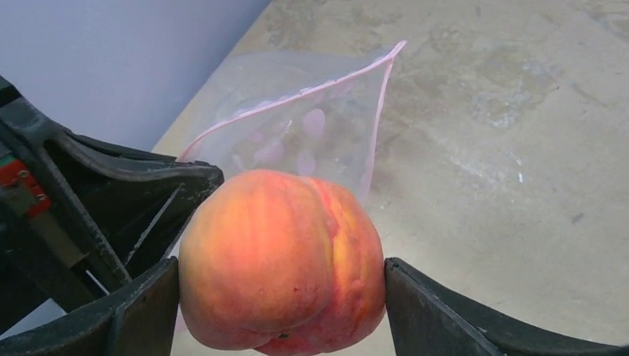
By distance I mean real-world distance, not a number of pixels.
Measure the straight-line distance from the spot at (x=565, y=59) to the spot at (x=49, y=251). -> Close to 42.9 cm.
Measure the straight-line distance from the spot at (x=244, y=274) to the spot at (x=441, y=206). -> Close to 29.6 cm.
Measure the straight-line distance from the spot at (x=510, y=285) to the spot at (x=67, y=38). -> Close to 53.6 cm.
